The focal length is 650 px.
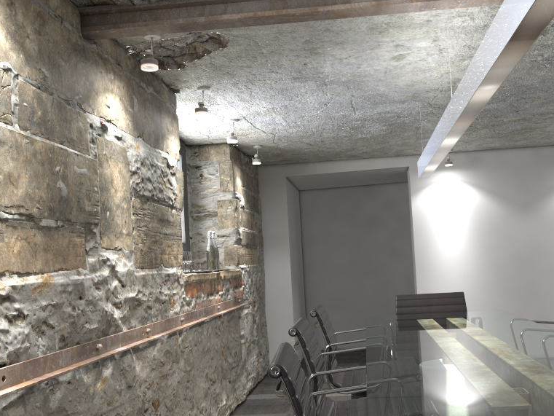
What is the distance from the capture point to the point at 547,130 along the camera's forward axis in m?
5.62

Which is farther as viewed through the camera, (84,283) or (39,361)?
(84,283)

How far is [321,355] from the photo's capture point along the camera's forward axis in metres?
3.01

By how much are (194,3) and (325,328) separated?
182 centimetres

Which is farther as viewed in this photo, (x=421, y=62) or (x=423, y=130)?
(x=423, y=130)

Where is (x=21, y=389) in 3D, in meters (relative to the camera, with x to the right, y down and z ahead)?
(-0.72, 0.51, 1.85)

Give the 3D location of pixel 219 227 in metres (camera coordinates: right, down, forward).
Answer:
(-0.48, 0.17, 5.49)

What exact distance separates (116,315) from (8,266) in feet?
2.64

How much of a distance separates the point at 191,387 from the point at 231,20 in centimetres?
215

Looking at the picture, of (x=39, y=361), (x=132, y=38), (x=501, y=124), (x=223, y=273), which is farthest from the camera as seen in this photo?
(x=501, y=124)

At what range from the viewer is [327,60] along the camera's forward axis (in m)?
3.42

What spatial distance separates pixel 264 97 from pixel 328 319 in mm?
1444

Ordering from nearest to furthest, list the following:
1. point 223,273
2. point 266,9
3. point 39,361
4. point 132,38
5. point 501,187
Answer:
1. point 39,361
2. point 266,9
3. point 132,38
4. point 223,273
5. point 501,187

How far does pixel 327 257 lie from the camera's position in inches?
317

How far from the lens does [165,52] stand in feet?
10.7

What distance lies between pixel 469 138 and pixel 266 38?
3.32m

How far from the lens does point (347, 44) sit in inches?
125

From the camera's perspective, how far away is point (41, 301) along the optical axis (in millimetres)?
2130

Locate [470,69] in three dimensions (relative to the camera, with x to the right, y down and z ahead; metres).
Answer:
(0.66, -0.47, 2.18)

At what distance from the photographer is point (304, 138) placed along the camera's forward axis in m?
5.51

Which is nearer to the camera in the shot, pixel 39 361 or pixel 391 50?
pixel 39 361

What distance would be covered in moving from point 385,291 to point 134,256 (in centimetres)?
535

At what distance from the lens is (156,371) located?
3213mm
